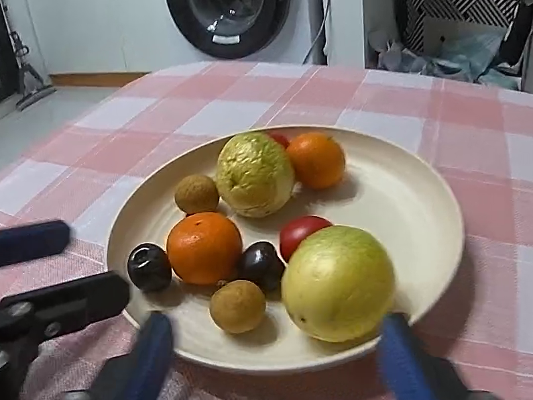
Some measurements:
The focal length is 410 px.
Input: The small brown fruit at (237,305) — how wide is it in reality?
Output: 2.5 cm
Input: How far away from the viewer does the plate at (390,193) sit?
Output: 24.9 cm
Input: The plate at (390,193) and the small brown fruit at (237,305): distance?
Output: 12.6 cm
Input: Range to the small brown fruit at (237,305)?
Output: 17.6 cm
